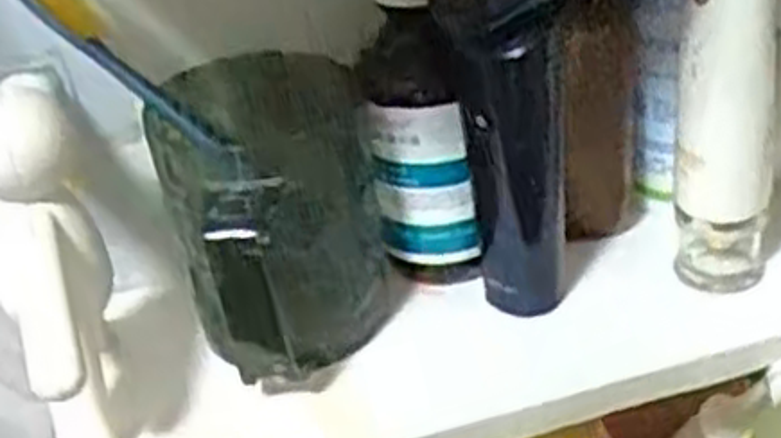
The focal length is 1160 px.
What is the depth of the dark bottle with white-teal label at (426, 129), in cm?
45.1
